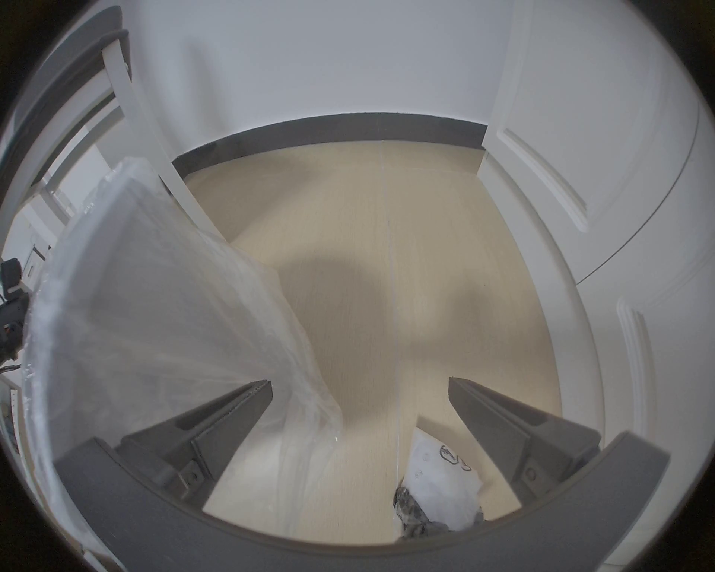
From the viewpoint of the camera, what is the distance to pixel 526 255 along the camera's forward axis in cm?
28.5

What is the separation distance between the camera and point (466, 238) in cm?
32.3

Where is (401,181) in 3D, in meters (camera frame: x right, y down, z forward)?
(0.102, -0.250, 0.415)

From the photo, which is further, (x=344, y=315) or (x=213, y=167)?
(x=213, y=167)

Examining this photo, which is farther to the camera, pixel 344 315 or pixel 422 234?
pixel 422 234

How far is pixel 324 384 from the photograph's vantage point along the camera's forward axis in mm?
221

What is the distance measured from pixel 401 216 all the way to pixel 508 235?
22.8cm

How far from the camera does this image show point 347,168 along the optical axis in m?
0.453

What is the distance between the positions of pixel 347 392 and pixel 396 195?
0.380 metres

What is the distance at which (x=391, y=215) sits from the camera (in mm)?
356

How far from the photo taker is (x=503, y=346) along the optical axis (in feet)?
0.749

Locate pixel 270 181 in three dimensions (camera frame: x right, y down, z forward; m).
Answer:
(-0.237, -0.283, 0.449)

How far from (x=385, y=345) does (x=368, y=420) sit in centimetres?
9.5

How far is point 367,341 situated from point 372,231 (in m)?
0.194

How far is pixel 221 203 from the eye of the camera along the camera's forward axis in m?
0.422

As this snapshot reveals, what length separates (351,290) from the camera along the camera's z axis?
11.11 inches

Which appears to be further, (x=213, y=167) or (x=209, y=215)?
(x=213, y=167)

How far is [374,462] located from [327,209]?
0.419 meters

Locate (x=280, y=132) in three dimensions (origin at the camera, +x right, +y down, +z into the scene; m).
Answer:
(-0.261, -0.515, 0.508)

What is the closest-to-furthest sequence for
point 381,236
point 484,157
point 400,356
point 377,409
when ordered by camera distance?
point 377,409
point 400,356
point 381,236
point 484,157

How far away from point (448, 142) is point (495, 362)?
2.229ft

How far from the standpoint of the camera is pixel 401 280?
0.940 feet

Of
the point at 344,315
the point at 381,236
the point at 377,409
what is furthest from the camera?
the point at 381,236
